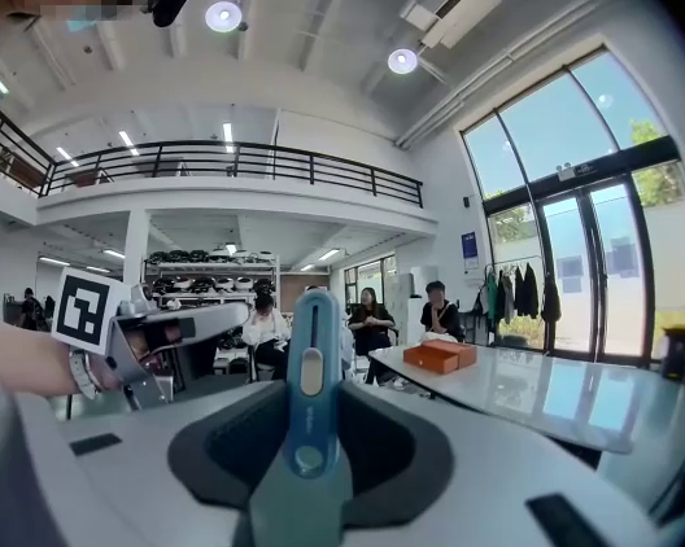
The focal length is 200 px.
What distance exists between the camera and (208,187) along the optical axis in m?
2.186

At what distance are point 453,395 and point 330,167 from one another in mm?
3707

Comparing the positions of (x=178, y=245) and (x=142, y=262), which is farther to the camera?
(x=178, y=245)

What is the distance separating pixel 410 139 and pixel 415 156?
1.397 feet

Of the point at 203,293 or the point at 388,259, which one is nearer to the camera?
the point at 203,293

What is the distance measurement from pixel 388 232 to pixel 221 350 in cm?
427.9

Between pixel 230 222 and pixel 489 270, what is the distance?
15.723 feet

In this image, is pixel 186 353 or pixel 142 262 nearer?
pixel 186 353

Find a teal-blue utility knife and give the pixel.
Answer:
(308, 405)

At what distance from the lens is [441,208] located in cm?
390.8

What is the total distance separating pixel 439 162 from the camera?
12.644 ft

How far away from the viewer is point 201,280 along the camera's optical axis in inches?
91.23

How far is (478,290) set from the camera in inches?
125.46

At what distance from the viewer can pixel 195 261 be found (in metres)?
2.224

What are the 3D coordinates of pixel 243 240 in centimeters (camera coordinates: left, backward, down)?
(218.1, -399.4, -76.8)

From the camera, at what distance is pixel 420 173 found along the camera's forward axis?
4.315 m

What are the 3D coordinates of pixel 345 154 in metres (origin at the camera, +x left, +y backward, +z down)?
(-0.112, -3.695, -2.400)

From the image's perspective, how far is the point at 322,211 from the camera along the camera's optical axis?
9.759 feet
